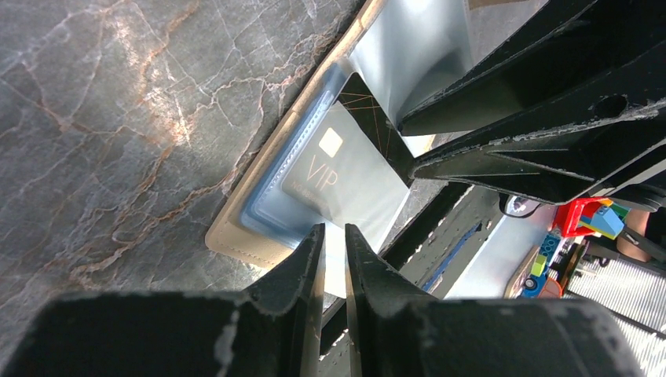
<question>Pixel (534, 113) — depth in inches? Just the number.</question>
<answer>5.2</answer>
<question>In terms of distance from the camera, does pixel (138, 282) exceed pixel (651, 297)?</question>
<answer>No</answer>
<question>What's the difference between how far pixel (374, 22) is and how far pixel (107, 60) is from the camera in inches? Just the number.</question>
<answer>2.2</answer>
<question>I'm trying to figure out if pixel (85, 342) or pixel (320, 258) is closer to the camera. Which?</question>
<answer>pixel (85, 342)</answer>
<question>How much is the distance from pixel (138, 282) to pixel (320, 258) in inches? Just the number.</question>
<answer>2.3</answer>
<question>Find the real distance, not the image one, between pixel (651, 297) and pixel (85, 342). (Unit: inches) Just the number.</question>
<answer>205.2</answer>
